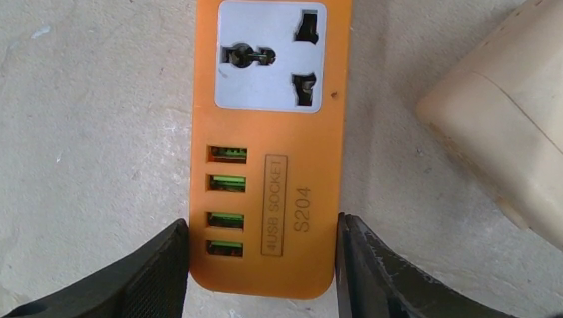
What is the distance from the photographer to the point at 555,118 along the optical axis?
101 millimetres

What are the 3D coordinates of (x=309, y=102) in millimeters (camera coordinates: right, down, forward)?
(9, -17, 132)

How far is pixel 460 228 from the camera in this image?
165 mm

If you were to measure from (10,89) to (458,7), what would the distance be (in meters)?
0.186

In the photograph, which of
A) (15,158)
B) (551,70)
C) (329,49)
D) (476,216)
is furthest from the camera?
(15,158)

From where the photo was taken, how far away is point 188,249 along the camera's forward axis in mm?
140

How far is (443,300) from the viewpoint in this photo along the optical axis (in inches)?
3.13

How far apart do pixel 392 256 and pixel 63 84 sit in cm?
15.2

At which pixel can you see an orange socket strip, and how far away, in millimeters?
(268,127), 135 millimeters

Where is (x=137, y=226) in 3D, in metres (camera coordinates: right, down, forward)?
(-0.061, 0.029, 0.186)

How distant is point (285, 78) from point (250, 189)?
0.037 metres

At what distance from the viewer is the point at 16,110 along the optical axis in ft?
0.615

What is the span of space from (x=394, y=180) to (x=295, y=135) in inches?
2.10

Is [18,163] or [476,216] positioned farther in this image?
[18,163]

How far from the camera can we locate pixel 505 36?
11.5 cm

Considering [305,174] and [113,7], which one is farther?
[113,7]

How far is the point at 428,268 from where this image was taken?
0.553 ft

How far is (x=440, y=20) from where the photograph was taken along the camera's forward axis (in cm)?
15.6
